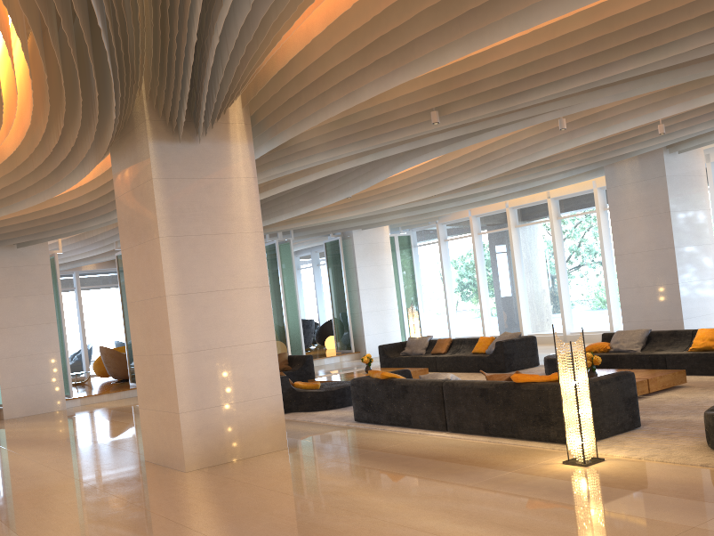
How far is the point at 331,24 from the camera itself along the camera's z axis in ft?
22.9

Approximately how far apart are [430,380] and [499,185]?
24.9 feet

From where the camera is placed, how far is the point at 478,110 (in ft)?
29.3

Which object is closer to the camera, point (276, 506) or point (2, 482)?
point (276, 506)

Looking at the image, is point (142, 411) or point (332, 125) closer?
point (142, 411)

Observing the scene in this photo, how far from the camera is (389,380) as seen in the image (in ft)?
31.5

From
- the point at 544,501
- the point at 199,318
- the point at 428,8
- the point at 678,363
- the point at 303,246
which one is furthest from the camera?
the point at 303,246

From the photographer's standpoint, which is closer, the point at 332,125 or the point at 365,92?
the point at 365,92

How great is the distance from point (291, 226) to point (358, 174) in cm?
584

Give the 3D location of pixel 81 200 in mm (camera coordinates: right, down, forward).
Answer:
(-4690, -1139, 13482)

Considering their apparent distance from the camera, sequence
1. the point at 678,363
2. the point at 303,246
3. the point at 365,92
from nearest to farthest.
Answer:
the point at 365,92 → the point at 678,363 → the point at 303,246

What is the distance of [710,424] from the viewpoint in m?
6.44

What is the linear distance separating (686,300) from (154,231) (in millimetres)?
9526

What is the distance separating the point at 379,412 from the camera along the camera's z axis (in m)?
9.76

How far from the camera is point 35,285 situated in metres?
16.7

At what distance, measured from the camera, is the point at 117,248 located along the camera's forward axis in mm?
18286

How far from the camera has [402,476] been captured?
6915 mm

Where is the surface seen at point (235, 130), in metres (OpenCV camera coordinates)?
(-1.38, -1.56, 9.01)

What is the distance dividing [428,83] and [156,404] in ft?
15.3

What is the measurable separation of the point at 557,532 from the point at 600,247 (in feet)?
45.2

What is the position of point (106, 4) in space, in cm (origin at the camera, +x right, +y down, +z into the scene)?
(-161, -169, 512)

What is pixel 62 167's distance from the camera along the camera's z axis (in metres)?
10.1

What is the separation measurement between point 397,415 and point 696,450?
12.3ft
